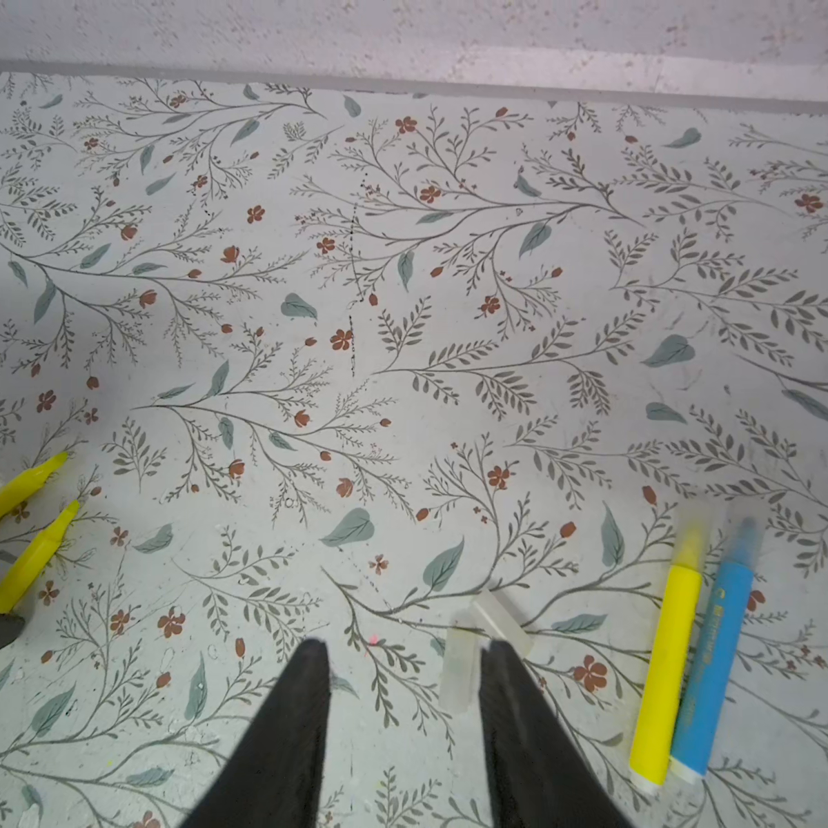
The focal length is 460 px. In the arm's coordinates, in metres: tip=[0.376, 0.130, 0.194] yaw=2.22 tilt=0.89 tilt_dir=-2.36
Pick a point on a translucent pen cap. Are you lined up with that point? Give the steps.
Translucent pen cap: at (459, 670)
Where the gripper would land if lowered vertically: (460, 642)
Gap right in the picture ≈ 0.000 m
Gap up in the picture ≈ -0.013 m
Picture right, in the arm's axes = (cos(yaw), sin(yaw)) = (cos(2.22), sin(2.22)) = (-0.605, 0.797)
Picture up, in the arm's axes = (-sin(yaw), cos(yaw)) = (-0.797, -0.605)
Move = gap right · picture right + gap up · picture up = 0.000 · (-0.605, 0.797) + (-0.013) · (-0.797, -0.605) = (0.010, 0.008) m
Target = tip + move = (0.376, 0.130) + (0.010, 0.008) = (0.386, 0.138) m
Length of the move = √(0.010² + 0.008²) = 0.013 m
Lined up (within 0.02 m)? 0.013 < 0.02, so yes
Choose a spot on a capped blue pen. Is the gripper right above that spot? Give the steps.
Capped blue pen: at (711, 659)
Where the gripper would land if lowered vertically: (460, 642)
Gap right in the picture ≈ 0.124 m
Gap up in the picture ≈ -0.007 m
Picture right, in the arm's axes = (cos(yaw), sin(yaw)) = (cos(2.22), sin(2.22)) = (-0.605, 0.797)
Picture up, in the arm's axes = (-sin(yaw), cos(yaw)) = (-0.797, -0.605)
Move = gap right · picture right + gap up · picture up = 0.124 · (-0.605, 0.797) + (-0.007) · (-0.797, -0.605) = (-0.069, 0.103) m
Target = tip + move = (0.376, 0.130) + (-0.069, 0.103) = (0.307, 0.233) m
Length of the move = √((-0.069)² + 0.103²) = 0.124 m
Lined up (within 0.02 m)? 0.124 ≥ 0.02, so no
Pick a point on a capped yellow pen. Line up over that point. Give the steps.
Capped yellow pen: at (668, 659)
Where the gripper would land if lowered vertically: (460, 642)
Gap right in the picture ≈ 0.104 m
Gap up in the picture ≈ -0.006 m
Picture right, in the arm's axes = (cos(yaw), sin(yaw)) = (cos(2.22), sin(2.22)) = (-0.605, 0.797)
Picture up, in the arm's axes = (-sin(yaw), cos(yaw)) = (-0.797, -0.605)
Move = gap right · picture right + gap up · picture up = 0.104 · (-0.605, 0.797) + (-0.006) · (-0.797, -0.605) = (-0.058, 0.087) m
Target = tip + move = (0.376, 0.130) + (-0.058, 0.087) = (0.318, 0.217) m
Length of the move = √((-0.058)² + 0.087²) = 0.105 m
Lined up already (within 0.02 m)? 0.105 ≥ 0.02, so no
